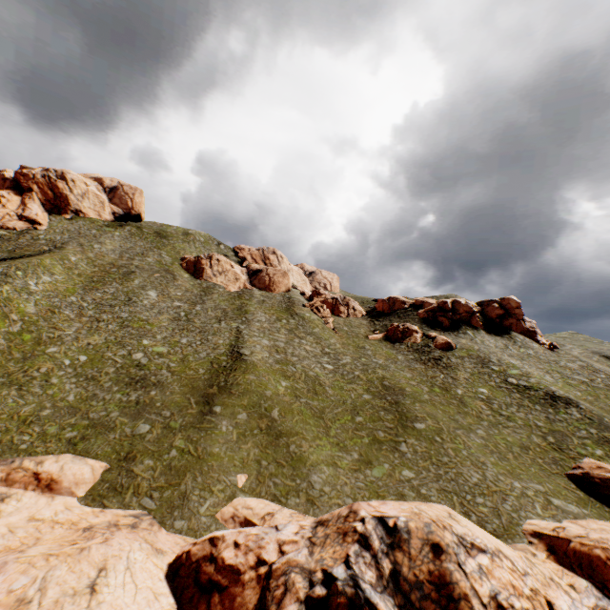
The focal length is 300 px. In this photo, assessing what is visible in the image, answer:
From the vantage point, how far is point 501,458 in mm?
28641

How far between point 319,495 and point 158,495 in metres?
11.5

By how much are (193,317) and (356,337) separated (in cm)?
2827

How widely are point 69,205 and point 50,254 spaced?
77.3 ft

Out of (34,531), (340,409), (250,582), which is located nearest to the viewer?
(250,582)

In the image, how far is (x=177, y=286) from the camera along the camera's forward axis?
58.8 meters

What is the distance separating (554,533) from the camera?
66.7 feet

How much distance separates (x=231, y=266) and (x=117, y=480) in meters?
53.4

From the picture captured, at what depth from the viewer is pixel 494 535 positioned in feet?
68.4

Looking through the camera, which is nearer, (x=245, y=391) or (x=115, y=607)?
(x=115, y=607)

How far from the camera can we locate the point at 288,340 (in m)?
47.7

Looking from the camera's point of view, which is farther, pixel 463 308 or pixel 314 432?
pixel 463 308

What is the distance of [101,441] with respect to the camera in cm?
2550

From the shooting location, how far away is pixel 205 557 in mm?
14633

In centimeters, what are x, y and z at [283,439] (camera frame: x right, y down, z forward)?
(-196, 1233, 2789)

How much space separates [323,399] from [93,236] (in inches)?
2472

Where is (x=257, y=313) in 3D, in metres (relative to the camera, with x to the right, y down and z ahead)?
(-8.43, 1.45, 54.50)

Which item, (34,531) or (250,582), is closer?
(250,582)

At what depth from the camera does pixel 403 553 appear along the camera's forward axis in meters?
14.1

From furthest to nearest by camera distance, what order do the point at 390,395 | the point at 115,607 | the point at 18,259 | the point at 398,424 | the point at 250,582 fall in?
the point at 18,259 > the point at 390,395 > the point at 398,424 > the point at 250,582 > the point at 115,607

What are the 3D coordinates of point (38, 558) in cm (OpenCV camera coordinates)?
(-1112, 1056, 1273)

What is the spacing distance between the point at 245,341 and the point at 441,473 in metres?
28.5

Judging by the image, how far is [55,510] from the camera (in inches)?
740
